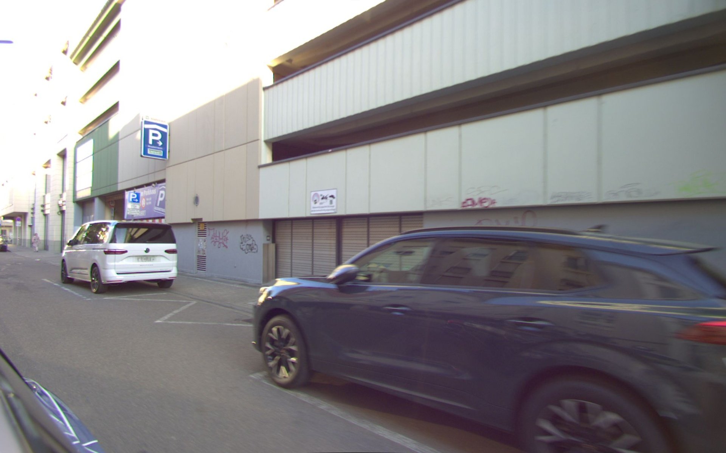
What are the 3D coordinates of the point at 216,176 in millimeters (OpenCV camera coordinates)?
(-5032, -1700, 13487)

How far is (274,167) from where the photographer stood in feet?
36.4

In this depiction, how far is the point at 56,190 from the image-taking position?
32369 millimetres

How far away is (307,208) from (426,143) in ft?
12.5

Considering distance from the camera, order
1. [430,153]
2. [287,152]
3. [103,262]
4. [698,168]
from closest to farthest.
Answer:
1. [698,168]
2. [430,153]
3. [103,262]
4. [287,152]

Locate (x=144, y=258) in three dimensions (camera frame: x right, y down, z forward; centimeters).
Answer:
(-569, 87, 1008)

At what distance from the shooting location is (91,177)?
25581 millimetres

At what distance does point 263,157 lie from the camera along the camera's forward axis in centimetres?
1179

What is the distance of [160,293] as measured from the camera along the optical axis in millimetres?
10635

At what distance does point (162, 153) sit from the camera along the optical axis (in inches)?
636

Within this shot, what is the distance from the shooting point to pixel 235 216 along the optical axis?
12.5 metres

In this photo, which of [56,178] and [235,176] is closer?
[235,176]

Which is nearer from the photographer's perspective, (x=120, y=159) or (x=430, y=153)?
(x=430, y=153)

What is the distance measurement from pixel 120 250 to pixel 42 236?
126 ft

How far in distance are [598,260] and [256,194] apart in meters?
10.6

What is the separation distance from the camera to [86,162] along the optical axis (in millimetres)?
26682

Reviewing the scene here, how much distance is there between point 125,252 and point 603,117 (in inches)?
419

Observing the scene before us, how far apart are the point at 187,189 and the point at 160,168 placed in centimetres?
329

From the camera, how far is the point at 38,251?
3770 centimetres

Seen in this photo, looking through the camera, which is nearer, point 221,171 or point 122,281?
point 122,281

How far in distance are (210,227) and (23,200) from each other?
43135 millimetres

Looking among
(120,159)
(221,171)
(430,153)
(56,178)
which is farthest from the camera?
(56,178)

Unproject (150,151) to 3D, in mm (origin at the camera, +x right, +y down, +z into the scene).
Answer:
(-8681, -2998, 15852)
